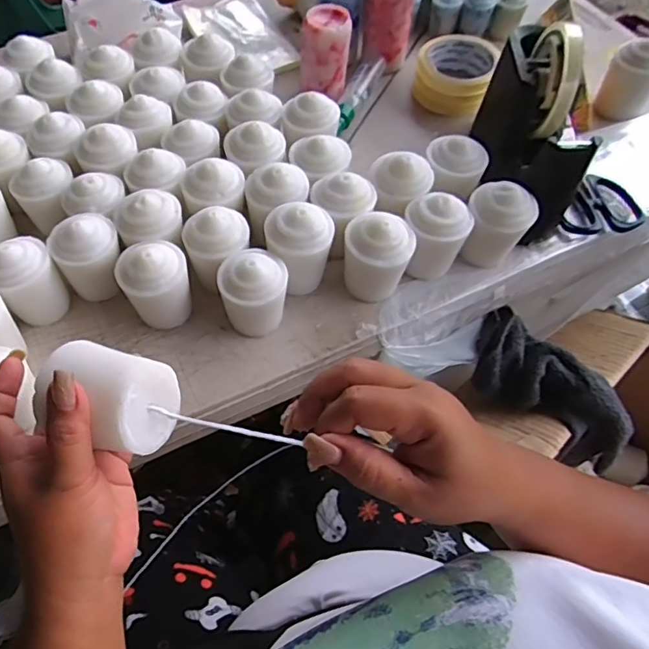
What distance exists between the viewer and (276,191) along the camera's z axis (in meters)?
0.468

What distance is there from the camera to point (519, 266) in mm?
531

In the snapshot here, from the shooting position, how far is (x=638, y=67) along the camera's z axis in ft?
2.009

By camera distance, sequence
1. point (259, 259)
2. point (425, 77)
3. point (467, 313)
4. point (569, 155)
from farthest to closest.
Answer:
point (425, 77), point (467, 313), point (569, 155), point (259, 259)

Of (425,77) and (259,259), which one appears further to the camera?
(425,77)

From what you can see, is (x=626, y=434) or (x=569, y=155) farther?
(x=626, y=434)

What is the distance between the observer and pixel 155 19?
627 mm

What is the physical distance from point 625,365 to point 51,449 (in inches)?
23.37

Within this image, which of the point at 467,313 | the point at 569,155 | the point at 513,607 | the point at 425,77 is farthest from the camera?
the point at 425,77

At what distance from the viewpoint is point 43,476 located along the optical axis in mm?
232

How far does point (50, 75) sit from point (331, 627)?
58.5 centimetres

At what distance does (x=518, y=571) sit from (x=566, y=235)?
0.373m

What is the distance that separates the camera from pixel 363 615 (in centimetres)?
26.2

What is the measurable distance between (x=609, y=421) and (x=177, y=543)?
18.18 inches

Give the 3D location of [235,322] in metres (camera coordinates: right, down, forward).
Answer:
(-0.081, 0.001, 0.456)

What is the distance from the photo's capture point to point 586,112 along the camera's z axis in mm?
615

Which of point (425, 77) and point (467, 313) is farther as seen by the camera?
point (425, 77)

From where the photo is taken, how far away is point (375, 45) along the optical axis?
0.667 meters

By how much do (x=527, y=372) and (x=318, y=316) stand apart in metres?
0.241

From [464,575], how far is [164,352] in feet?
0.980

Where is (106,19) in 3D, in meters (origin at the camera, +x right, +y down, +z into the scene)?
(-0.253, -0.346, 0.613)

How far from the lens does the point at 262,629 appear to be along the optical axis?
1.129 ft

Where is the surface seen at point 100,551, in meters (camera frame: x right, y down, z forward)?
(-0.114, 0.116, 0.242)
